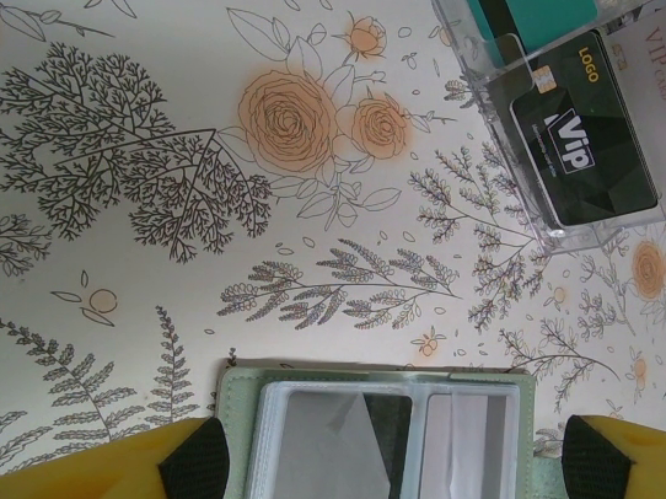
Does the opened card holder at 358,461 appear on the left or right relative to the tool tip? From what I can see, left.
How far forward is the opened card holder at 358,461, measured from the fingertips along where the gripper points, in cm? About 6.5 centimeters.
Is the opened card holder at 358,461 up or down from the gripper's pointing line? It's down.
